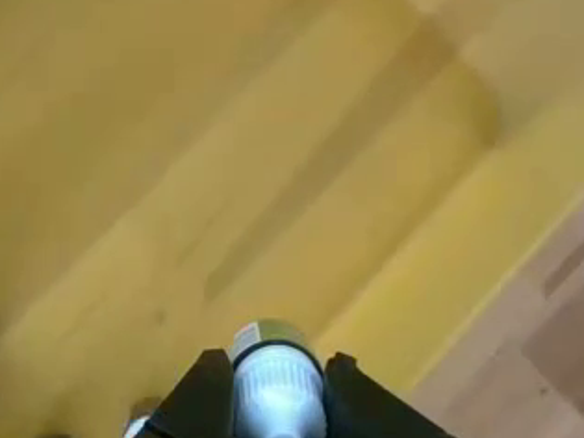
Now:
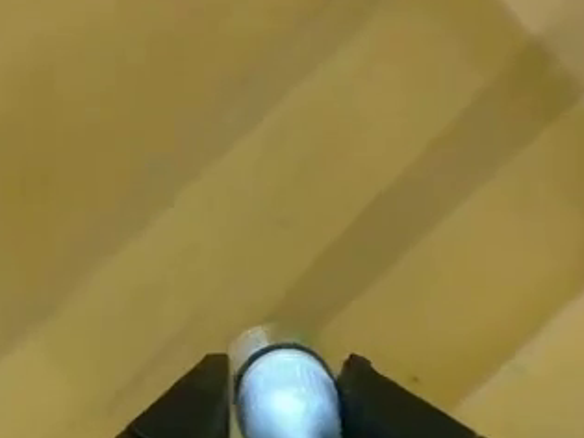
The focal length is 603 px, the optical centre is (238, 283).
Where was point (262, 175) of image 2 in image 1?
[268, 108]
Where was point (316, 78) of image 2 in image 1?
[297, 47]
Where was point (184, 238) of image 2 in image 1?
[221, 150]
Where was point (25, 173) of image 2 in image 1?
[113, 113]
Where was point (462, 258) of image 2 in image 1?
[393, 156]
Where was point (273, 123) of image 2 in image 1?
[273, 75]
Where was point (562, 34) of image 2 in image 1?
[442, 18]
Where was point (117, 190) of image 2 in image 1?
[174, 122]
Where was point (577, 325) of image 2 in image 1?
[465, 197]
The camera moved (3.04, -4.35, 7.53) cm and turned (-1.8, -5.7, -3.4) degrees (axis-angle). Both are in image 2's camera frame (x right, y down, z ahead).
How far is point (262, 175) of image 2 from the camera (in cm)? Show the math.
Match in image 1: (268, 108)
Lens distortion: small
With the camera's turn undone = (268, 108) rotated by (1.8, 5.7, 3.4) degrees = (340, 89)
Disparity in y = 89 − 175 = -86 px
Pixels from centre = 89 − 283 = -194 px
Depth = (focal length × move down − pixels from centre × move ahead) ÷ disparity = (603 × (-4.35) − (-194) × 7.53) ÷ (-86) = (-2623.05 − (-1460.82)) ÷ (-86) = -1162.23 ÷ (-86) = 13.5 cm
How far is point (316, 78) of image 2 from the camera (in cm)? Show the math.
Match in image 1: (297, 47)
Lens distortion: small
With the camera's turn undone = (297, 47) rotated by (1.8, 5.7, 3.4) degrees = (375, 27)
Disparity in x = 375 − 316 = 59 px
Pixels from centre = 375 − 238 = 137 px
Depth = (focal length × move right − pixels from centre × move ahead) ÷ disparity = (603 × 3.04 − 137 × 7.53) ÷ 59 = (1833.12 − 1031.61) ÷ 59 = 801.51 ÷ 59 = 13.6 cm
